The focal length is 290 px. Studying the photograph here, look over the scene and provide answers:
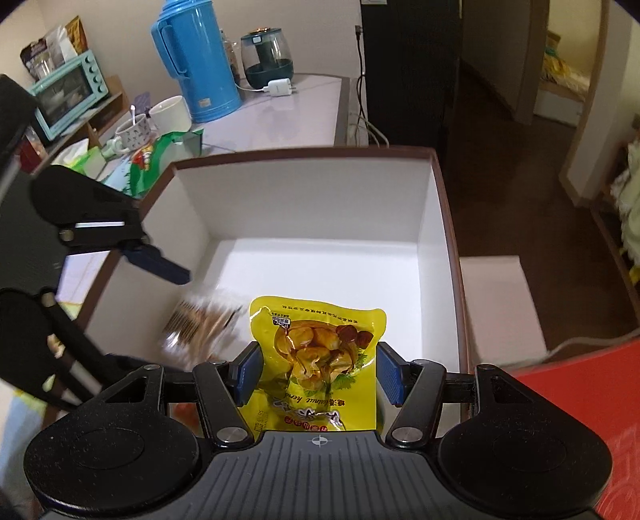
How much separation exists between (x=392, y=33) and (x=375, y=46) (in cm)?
6.7

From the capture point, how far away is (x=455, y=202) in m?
1.38

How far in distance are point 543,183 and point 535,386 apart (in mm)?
1768

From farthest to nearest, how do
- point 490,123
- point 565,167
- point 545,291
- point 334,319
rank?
point 490,123 > point 565,167 > point 545,291 > point 334,319

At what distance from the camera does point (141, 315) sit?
0.23m

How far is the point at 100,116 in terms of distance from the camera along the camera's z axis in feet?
3.31

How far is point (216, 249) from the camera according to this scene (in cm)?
33.5

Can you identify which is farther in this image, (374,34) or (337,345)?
(374,34)

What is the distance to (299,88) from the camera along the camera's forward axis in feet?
2.08

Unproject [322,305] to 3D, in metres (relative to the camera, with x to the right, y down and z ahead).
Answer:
(0.002, 0.015, 0.156)

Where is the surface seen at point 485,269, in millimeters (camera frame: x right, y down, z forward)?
(474, -23, 761)

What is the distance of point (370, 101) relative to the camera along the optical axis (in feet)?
2.73

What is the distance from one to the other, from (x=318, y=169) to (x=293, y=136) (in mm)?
284

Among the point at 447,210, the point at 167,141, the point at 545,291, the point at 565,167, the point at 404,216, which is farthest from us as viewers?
the point at 565,167

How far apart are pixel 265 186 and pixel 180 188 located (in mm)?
91

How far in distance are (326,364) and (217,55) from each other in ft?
2.19

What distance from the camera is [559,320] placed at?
0.96 m

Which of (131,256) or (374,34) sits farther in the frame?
(374,34)

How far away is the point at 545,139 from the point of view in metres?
1.70

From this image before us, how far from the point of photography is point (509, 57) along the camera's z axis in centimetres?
164.3

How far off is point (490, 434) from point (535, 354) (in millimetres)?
767

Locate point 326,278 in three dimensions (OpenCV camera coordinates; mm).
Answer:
(7, 1, 294)

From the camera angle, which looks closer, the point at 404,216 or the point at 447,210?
the point at 447,210
